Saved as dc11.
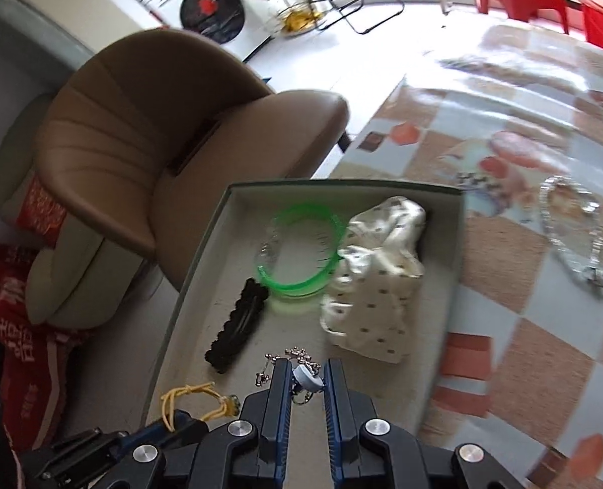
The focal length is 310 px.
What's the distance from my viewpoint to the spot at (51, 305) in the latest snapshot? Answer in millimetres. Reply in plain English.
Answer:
The camera sees the spot at (51, 305) in the latest snapshot at a depth of 980 millimetres.
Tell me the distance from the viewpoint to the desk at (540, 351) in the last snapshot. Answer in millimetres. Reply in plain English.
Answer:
The desk at (540, 351) in the last snapshot has a depth from the camera of 144 millimetres.
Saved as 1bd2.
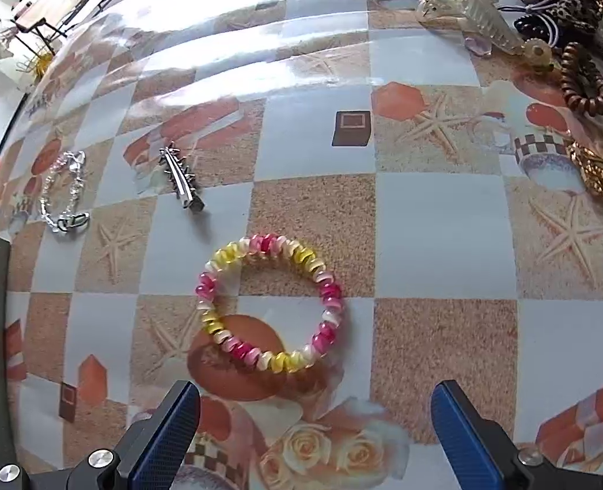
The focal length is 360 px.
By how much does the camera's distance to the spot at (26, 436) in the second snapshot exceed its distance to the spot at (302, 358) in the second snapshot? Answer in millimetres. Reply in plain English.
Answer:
The depth of the spot at (26, 436) in the second snapshot exceeds that of the spot at (302, 358) in the second snapshot by 37 millimetres.
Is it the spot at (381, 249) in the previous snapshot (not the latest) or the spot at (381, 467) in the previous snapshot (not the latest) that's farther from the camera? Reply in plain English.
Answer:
Of the spot at (381, 249) in the previous snapshot (not the latest) and the spot at (381, 467) in the previous snapshot (not the latest), the more remote from the camera is the spot at (381, 249) in the previous snapshot (not the latest).
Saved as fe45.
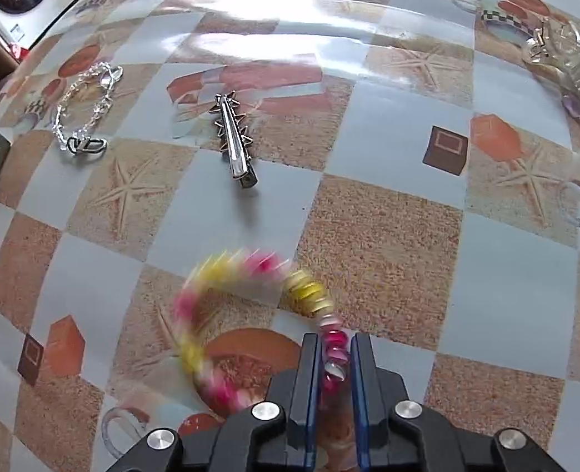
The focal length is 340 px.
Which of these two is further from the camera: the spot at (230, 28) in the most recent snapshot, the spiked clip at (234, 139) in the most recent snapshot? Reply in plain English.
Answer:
In terms of distance to the camera, between the spot at (230, 28) in the most recent snapshot and the spiked clip at (234, 139) in the most recent snapshot the larger belongs to the spot at (230, 28) in the most recent snapshot.
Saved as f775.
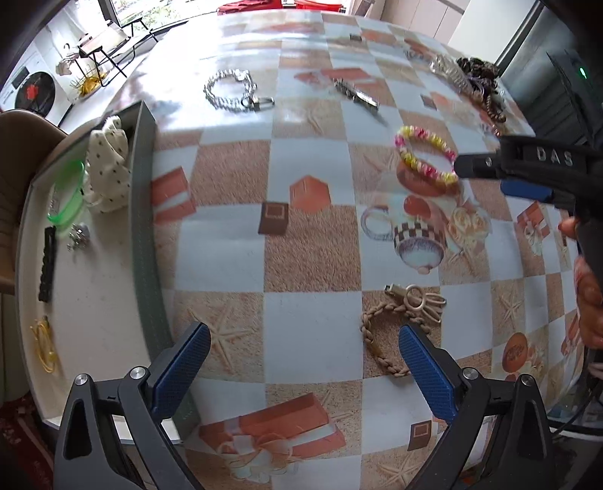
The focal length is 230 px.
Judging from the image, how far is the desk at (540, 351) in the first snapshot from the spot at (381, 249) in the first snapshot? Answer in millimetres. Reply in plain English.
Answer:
The desk at (540, 351) in the first snapshot and the spot at (381, 249) in the first snapshot are 126 millimetres apart.
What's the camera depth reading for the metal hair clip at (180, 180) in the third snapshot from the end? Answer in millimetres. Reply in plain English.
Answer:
Seen from the camera, the metal hair clip at (180, 180) in the third snapshot from the end lies at a depth of 200 millimetres.
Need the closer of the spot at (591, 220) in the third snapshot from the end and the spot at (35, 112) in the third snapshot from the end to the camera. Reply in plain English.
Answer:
Comparing how far the spot at (591, 220) in the third snapshot from the end and the spot at (35, 112) in the third snapshot from the end are from the camera, the nearer is the spot at (591, 220) in the third snapshot from the end.
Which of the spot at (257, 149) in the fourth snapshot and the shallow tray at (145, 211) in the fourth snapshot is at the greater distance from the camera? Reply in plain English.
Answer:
As for the spot at (257, 149) in the fourth snapshot and the shallow tray at (145, 211) in the fourth snapshot, the farther away is the spot at (257, 149) in the fourth snapshot.
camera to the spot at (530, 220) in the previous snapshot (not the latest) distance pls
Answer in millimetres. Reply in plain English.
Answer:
The camera sees the spot at (530, 220) in the previous snapshot (not the latest) at a depth of 133 millimetres.
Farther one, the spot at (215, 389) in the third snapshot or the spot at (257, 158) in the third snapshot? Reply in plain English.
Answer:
Of the spot at (215, 389) in the third snapshot and the spot at (257, 158) in the third snapshot, the more remote from the camera is the spot at (257, 158) in the third snapshot.
